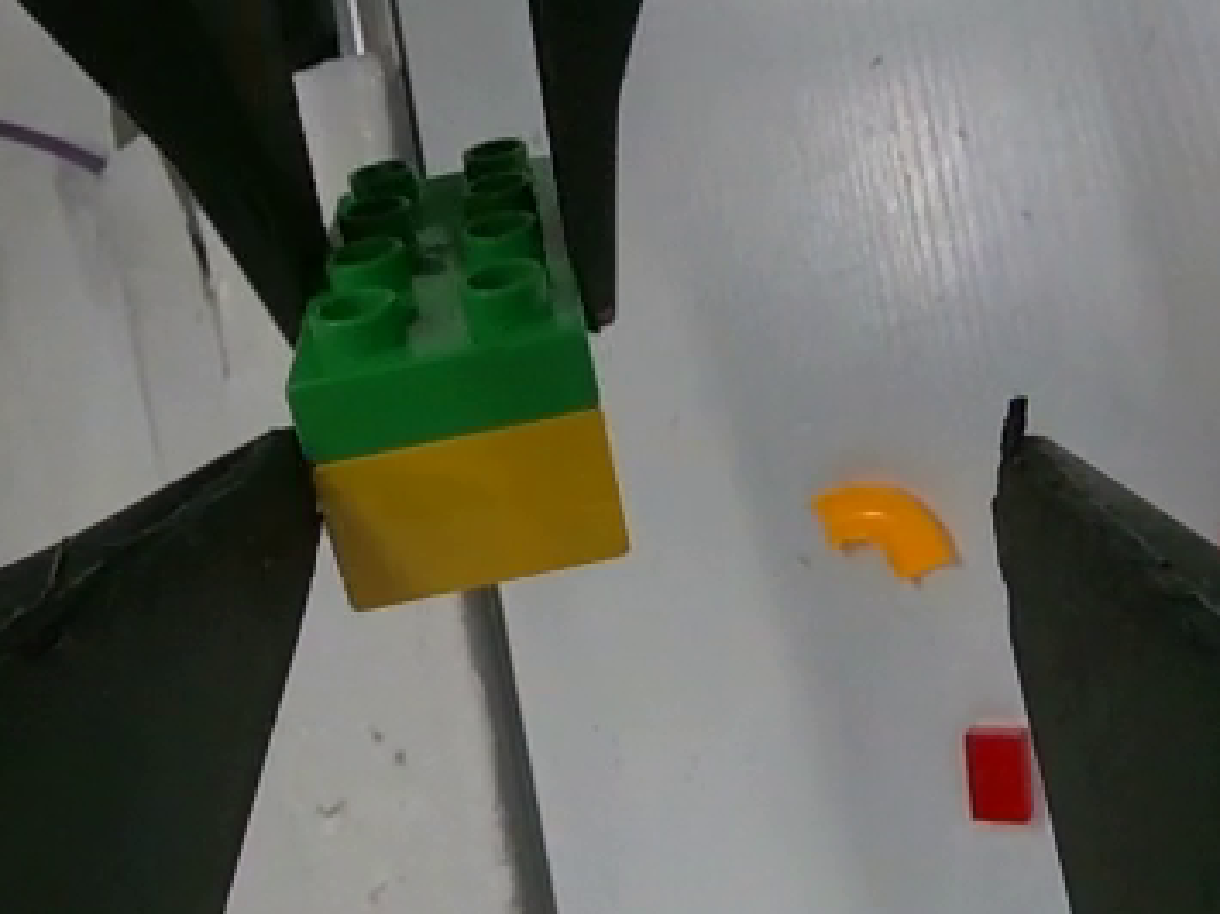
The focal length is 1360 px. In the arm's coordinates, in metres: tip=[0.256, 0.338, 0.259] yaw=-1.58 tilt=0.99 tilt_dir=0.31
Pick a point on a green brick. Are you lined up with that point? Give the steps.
Green brick: pixel (448, 328)
Spot straight below the gripper: (653, 463)
Offset right in the image ≈ -0.016 m
Offset up in the image ≈ 0.014 m
Image right, in the arm's axes = (cos(yaw), sin(yaw)) = (cos(-1.58), sin(-1.58)) = (-0.009, -1.000)
Image up, in the arm's axes = (-sin(yaw), cos(yaw)) = (1.000, -0.009)
Move = offset right × image right + offset up × image up = -0.016 × (-0.009, -1.000) + 0.014 × (1.000, -0.009) = (0.014, 0.016) m
New position = tip + move = (0.256, 0.338) + (0.014, 0.016) = (0.270, 0.354) m
Distance to move = √(0.014² + 0.016²) = 0.021 m
Lined up (within 0.02 m)? 0.021 ≥ 0.02, so no
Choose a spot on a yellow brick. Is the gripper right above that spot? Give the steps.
Yellow brick: pixel (472, 510)
Spot straight below the gripper: (653, 463)
Offset right in the image ≈ -0.015 m
Offset up in the image ≈ -0.005 m
Image right, in the arm's axes = (cos(yaw), sin(yaw)) = (cos(-1.58), sin(-1.58)) = (-0.009, -1.000)
Image up, in the arm's axes = (-sin(yaw), cos(yaw)) = (1.000, -0.009)
Move = offset right × image right + offset up × image up = -0.015 × (-0.009, -1.000) + (-0.005) × (1.000, -0.009) = (-0.005, 0.015) m
New position = tip + move = (0.256, 0.338) + (-0.005, 0.015) = (0.251, 0.353) m
Distance to move = √((-0.005)² + 0.015²) = 0.016 m
Lined up (within 0.02 m)? 0.016 < 0.02, so yes
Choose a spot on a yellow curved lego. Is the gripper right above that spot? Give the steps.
Yellow curved lego: pixel (860, 517)
Spot straight below the gripper: (653, 463)
Offset right in the image ≈ -0.060 m (as if seen from straight overhead; perspective puts the point's pixel right of the landing spot)
Offset up in the image ≈ -0.035 m
Image right, in the arm's axes = (cos(yaw), sin(yaw)) = (cos(-1.58), sin(-1.58)) = (-0.009, -1.000)
Image up, in the arm's axes = (-sin(yaw), cos(yaw)) = (1.000, -0.009)
Move = offset right × image right + offset up × image up = -0.060 × (-0.009, -1.000) + (-0.035) × (1.000, -0.009) = (-0.034, 0.060) m
New position = tip + move = (0.256, 0.338) + (-0.034, 0.060) = (0.222, 0.398) m
Distance to move = √((-0.034)² + 0.060²) = 0.069 m
Lined up (within 0.02 m)? 0.069 ≥ 0.02, so no
